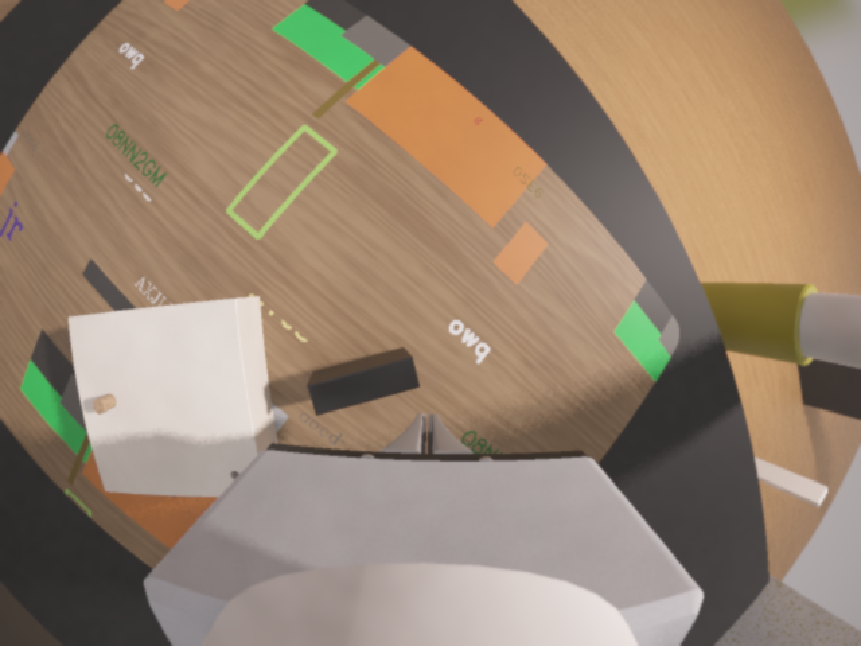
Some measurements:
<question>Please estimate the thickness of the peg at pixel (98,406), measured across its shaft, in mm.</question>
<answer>7</answer>
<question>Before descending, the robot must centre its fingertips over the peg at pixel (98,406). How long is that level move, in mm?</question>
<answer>151</answer>
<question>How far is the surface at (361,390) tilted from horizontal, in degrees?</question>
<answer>0</answer>
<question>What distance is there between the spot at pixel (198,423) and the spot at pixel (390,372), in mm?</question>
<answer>92</answer>
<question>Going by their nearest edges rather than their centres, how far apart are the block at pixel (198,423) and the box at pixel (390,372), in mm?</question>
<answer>25</answer>
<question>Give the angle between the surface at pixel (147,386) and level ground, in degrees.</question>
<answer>0</answer>
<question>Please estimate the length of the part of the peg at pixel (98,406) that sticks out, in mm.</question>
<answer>11</answer>
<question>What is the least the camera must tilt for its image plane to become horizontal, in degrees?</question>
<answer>13</answer>
